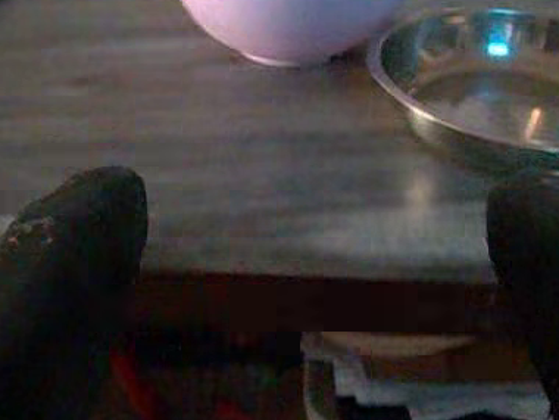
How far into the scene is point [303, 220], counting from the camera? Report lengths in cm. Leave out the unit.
22.7
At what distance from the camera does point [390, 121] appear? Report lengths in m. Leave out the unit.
0.275
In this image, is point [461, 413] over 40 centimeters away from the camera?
Yes
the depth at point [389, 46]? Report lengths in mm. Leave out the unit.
285
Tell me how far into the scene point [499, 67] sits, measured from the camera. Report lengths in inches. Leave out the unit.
11.8
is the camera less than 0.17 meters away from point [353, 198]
No
